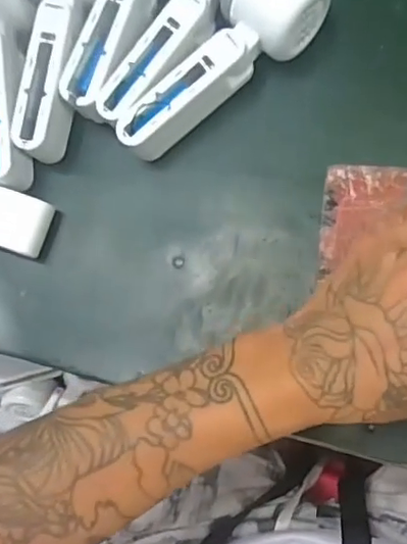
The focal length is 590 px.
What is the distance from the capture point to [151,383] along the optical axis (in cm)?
31.3

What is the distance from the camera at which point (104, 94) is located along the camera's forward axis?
408 millimetres

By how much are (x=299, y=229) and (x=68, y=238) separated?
166mm

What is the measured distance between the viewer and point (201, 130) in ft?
1.420

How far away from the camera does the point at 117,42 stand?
412mm

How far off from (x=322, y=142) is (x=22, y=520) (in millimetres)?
305

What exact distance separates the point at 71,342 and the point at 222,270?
0.115m

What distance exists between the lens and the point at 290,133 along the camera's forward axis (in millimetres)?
426

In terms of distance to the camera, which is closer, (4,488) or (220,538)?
(4,488)

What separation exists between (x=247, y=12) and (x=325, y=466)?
0.490m

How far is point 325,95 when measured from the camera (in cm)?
42.5

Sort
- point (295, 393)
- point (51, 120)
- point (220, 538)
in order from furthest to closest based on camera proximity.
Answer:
point (220, 538) → point (51, 120) → point (295, 393)

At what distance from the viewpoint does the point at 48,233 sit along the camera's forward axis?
17.18 inches

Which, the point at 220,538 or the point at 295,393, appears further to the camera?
the point at 220,538

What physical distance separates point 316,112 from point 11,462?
30.1cm

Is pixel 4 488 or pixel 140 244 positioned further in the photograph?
pixel 140 244

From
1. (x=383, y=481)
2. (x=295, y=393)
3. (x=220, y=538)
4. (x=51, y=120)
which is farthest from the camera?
(x=383, y=481)

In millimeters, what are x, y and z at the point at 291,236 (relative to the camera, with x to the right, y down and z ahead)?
(62, -25, 410)

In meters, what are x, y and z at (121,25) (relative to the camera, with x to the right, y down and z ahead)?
(-0.053, -0.163, 0.411)

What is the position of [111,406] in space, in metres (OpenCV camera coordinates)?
(-0.047, 0.071, 0.309)

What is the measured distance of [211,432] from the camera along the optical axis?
29.2 cm

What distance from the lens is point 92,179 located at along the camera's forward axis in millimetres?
444

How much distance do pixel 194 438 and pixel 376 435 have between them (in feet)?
0.489
